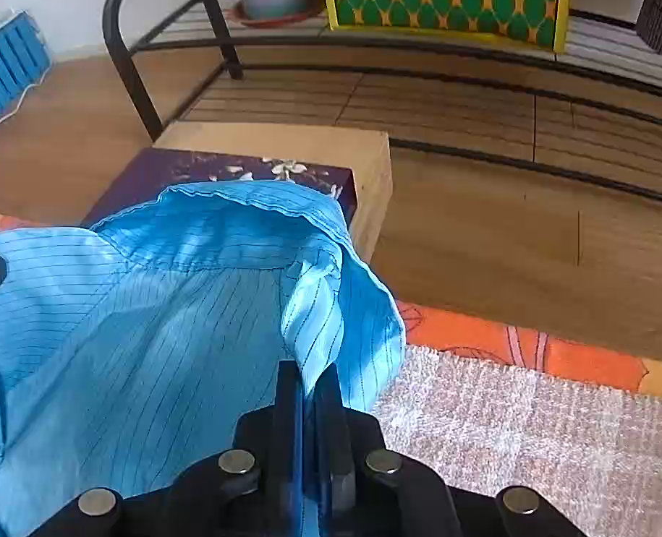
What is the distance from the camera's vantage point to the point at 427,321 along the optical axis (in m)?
0.21

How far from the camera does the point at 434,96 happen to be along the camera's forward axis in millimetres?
817

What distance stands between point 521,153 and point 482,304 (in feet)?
1.00

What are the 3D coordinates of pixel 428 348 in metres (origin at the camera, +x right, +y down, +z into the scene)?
(0.045, 0.036, 0.199)

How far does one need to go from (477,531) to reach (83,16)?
175.1 centimetres

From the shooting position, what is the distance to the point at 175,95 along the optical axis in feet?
3.30

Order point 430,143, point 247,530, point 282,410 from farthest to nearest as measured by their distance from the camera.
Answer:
point 430,143 → point 282,410 → point 247,530

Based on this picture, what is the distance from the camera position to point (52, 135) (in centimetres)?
106.8

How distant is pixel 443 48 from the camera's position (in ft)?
1.82

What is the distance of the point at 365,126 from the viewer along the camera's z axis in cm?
79.8

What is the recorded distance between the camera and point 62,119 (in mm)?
1116

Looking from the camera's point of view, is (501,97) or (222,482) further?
(501,97)

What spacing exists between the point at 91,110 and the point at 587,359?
1323mm

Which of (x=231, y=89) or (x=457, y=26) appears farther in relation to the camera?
(x=231, y=89)

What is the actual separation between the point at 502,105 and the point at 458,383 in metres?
0.74

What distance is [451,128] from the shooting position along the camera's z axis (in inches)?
30.08

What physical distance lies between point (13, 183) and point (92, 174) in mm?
307

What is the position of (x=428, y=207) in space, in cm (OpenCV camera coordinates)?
(15.2, -9.3, 68.0)

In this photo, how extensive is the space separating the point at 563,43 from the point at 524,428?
51.8cm

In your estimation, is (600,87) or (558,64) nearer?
(558,64)

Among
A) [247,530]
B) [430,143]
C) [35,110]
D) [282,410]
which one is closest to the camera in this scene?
[247,530]

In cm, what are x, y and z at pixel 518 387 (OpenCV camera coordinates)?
(8.2, 5.2, 18.0)

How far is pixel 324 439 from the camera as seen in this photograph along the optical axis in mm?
86
